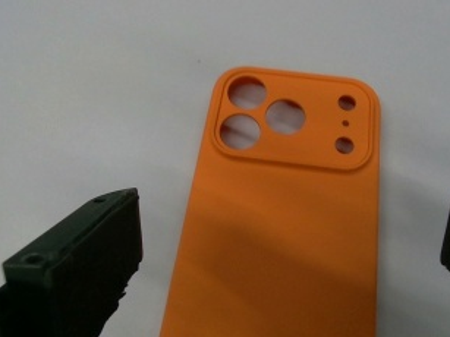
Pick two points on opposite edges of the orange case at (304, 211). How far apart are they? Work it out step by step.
Actual size: about 7.5 cm
Opposite edges: (188, 209), (377, 213)
Size in the image = sqrt((377 - 188)^2 + (213 - 209)^2) = 189 px
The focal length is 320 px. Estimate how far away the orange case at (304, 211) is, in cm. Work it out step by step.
Depth = focal length * actual size / size in the image = 320 * 7.5 / 189 = 12.7 cm
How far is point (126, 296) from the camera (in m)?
0.13
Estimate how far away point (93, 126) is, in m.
0.15
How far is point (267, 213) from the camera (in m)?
0.13
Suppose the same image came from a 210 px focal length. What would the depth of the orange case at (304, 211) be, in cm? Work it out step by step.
Depth = focal length * actual size / size in the image = 210 * 7.5 / 189 = 8.3 cm
